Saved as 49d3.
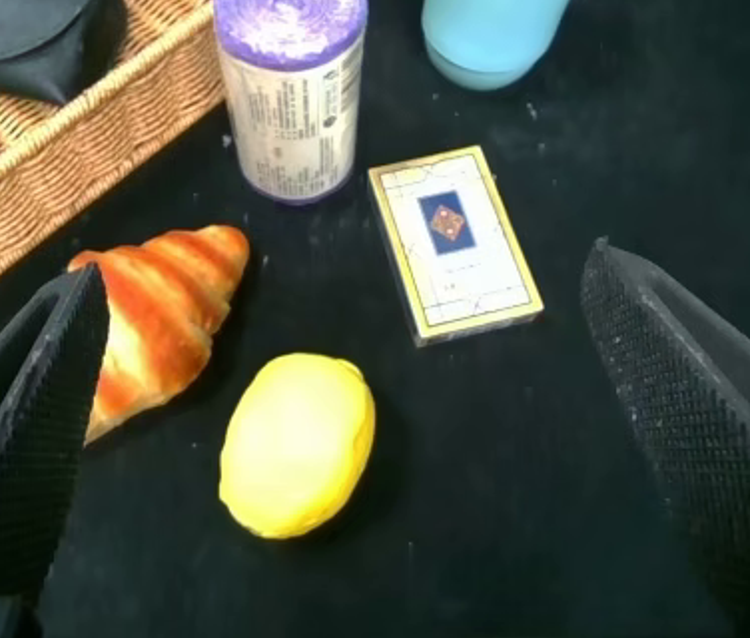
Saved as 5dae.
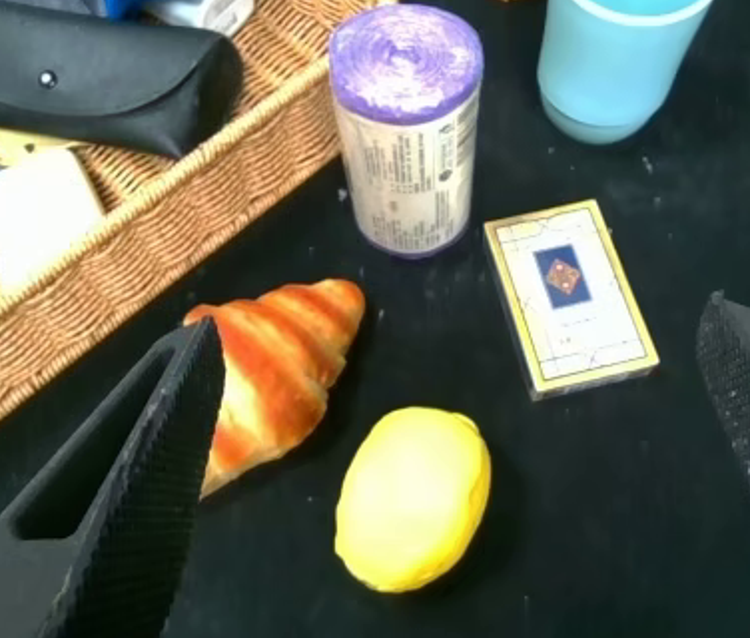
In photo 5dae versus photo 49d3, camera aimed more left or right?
left
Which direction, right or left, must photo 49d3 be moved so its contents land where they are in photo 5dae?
right
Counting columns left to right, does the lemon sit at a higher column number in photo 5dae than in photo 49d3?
yes
